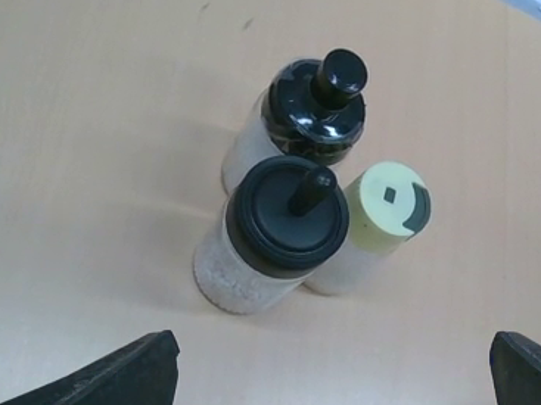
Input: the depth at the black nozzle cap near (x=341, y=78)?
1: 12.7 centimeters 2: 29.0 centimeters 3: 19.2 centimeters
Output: 2: 29.0 centimeters
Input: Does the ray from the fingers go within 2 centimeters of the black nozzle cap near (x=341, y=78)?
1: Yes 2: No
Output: 2: No
